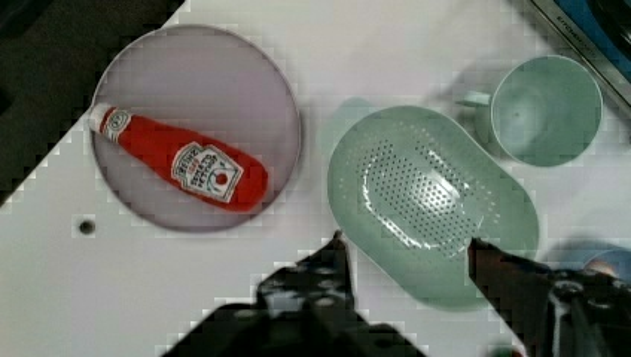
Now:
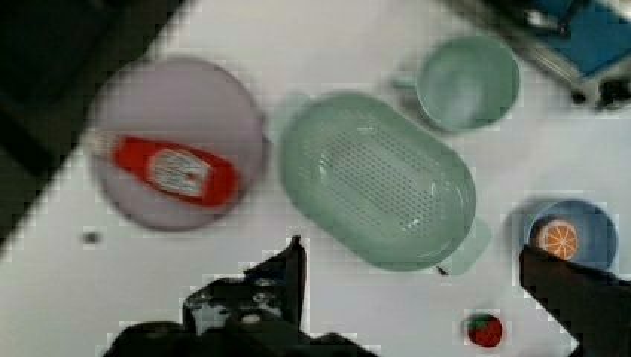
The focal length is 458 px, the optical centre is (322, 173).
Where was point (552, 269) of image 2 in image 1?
on the gripper
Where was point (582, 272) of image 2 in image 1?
on the gripper
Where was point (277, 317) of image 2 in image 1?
on the gripper
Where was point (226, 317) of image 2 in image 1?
on the gripper
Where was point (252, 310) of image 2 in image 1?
on the gripper
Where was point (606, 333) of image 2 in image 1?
on the gripper
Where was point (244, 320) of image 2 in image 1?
on the gripper
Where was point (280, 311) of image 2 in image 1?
on the gripper
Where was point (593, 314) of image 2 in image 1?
on the gripper
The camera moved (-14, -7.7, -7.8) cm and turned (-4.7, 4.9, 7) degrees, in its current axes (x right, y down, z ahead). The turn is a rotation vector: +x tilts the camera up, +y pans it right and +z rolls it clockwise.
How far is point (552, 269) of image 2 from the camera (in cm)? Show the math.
Match in image 1: it moves with the camera, so can't triangulate
Estimated depth: about 15.1 cm
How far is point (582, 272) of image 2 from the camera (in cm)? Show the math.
Match in image 1: it moves with the camera, so can't triangulate
Estimated depth: about 13.7 cm
